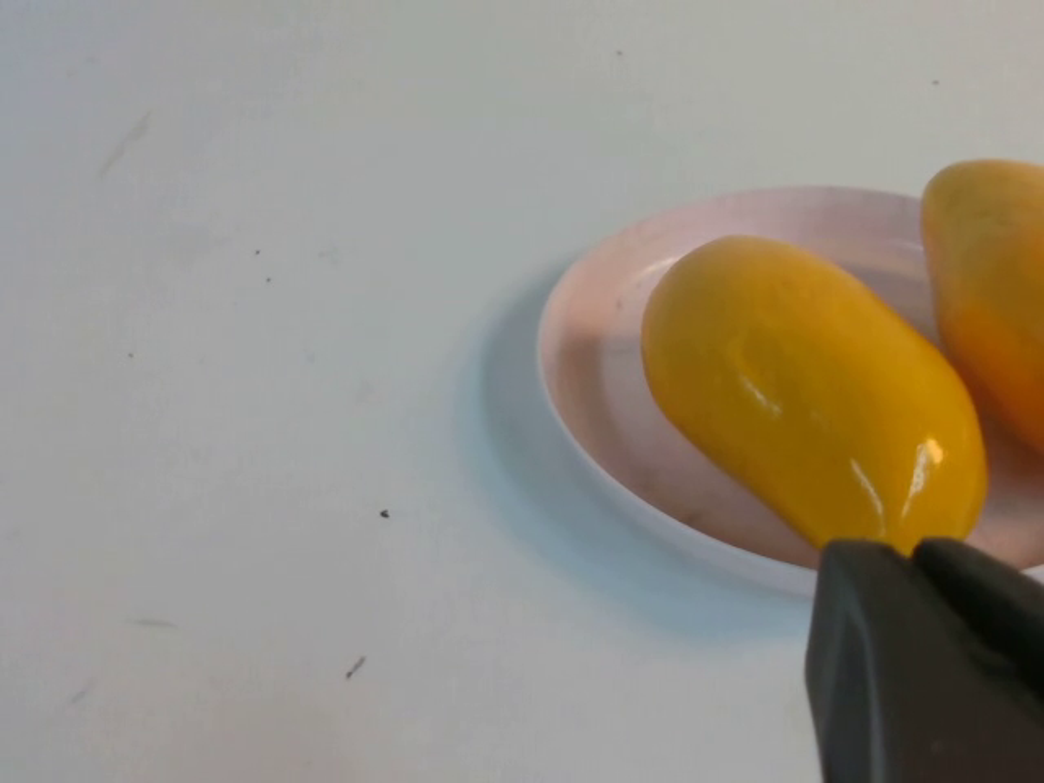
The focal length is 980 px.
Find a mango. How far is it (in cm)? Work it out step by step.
Location: (791, 376)
Edges: (669, 271), (969, 528)
Apparent size = √((969 − 669)² + (528 − 271)²) = 395 px
True size ≈ 10.8 cm
Depth = focal length × true size ÷ apparent size = 980 × 10.8 ÷ 395 = 26.8 cm
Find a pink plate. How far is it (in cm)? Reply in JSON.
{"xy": [658, 477], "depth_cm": 29.4}
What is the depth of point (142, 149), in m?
0.472
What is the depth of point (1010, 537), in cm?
27.0
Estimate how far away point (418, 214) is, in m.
0.414
